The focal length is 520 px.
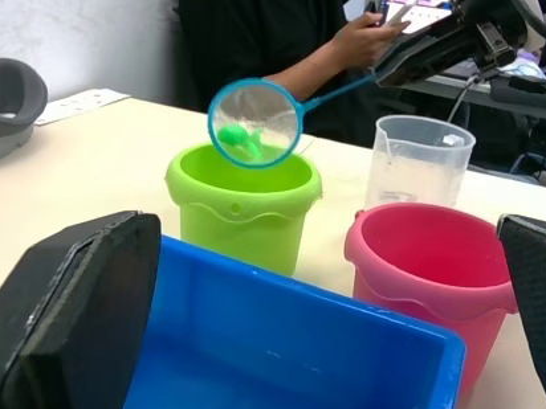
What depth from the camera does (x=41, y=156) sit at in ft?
2.145

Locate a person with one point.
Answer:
(292, 3)

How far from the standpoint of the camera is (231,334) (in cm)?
31.2

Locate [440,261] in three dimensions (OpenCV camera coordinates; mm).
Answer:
(123, 42, 378)

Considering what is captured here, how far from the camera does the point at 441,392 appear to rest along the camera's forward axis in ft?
0.740

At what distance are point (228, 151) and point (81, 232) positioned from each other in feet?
1.153

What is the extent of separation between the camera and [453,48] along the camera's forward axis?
1.213 feet

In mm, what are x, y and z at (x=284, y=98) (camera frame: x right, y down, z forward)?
(9, -87, 426)

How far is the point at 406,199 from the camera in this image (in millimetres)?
518

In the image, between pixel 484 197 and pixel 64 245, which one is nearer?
pixel 64 245

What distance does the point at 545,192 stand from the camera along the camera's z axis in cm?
69.2

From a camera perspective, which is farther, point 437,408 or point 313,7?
point 313,7

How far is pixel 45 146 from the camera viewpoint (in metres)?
0.685

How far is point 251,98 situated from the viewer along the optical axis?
432 millimetres

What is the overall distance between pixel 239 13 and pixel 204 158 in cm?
67.1

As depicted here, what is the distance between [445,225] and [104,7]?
788 millimetres

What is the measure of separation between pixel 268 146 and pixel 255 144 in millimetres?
11
